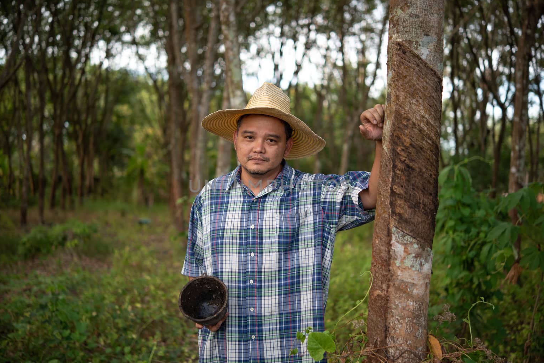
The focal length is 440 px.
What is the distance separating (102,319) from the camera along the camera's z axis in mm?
4244

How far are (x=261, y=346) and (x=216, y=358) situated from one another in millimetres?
271

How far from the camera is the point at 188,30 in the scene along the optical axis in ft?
29.0

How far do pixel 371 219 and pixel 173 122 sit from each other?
8893mm

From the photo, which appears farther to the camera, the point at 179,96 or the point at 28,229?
the point at 179,96

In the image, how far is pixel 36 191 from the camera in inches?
655

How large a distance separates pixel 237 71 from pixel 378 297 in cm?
438

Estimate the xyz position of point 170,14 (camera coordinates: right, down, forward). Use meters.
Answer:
(-2.60, -4.27, 11.25)

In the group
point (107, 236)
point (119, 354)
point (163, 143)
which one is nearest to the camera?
point (119, 354)

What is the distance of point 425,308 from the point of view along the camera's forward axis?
176 cm

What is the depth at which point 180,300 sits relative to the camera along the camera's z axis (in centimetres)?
209

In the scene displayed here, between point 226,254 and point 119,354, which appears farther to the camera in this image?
point 119,354

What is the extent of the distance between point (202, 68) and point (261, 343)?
50.0 feet

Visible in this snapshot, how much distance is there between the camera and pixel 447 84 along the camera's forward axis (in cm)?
1550

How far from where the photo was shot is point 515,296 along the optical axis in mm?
4825

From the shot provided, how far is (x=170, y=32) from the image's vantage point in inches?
449

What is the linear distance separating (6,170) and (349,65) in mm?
13032

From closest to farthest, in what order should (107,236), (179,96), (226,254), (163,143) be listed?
(226,254) < (107,236) < (179,96) < (163,143)

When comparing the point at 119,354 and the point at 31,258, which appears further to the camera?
the point at 31,258

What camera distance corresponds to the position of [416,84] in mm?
1728

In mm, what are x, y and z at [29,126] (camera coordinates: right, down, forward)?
(-5176, -1183, 9375)

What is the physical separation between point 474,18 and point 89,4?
29.4 feet

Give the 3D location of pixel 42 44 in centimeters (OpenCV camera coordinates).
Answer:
(-530, -317, 1014)
